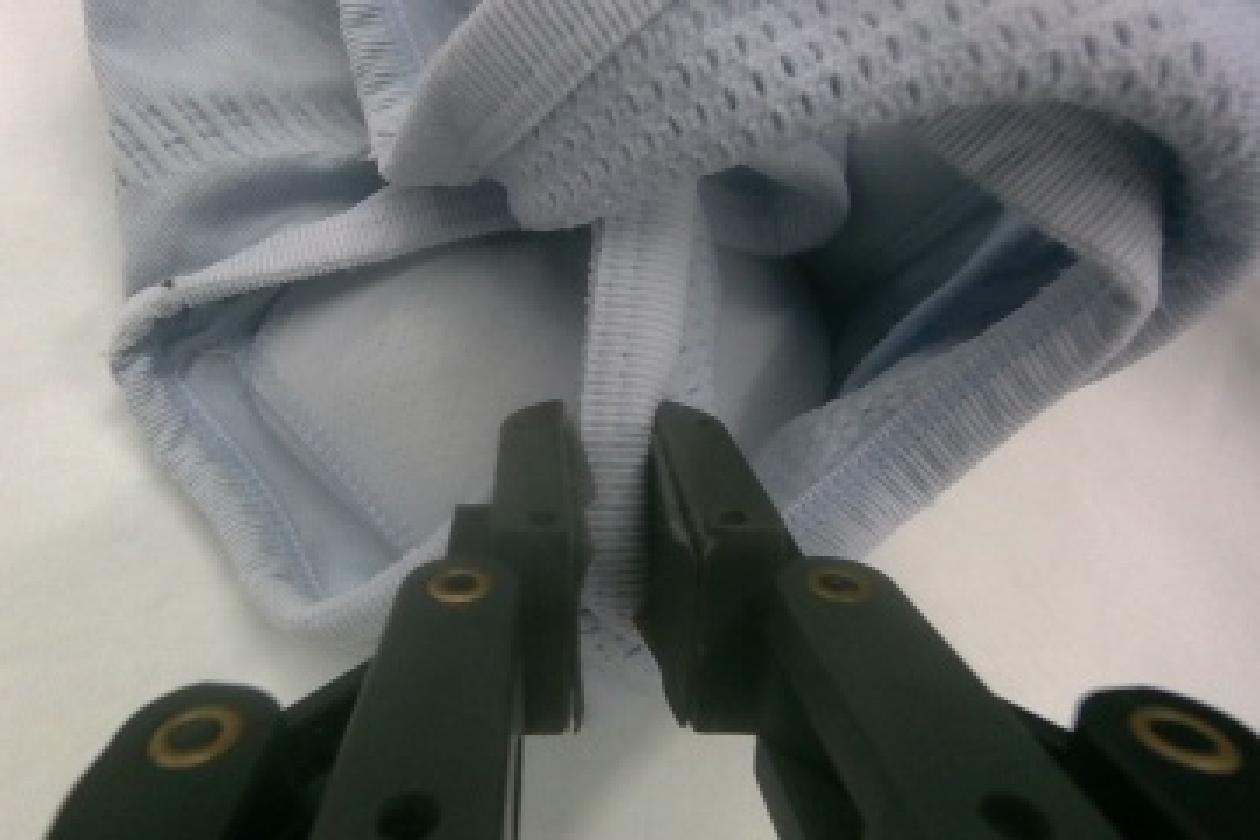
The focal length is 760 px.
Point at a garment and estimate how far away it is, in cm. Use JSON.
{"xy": [453, 271], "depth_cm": 14.4}
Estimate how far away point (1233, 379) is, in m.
0.278
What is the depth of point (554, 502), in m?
0.081
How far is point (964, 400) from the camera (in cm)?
10.3
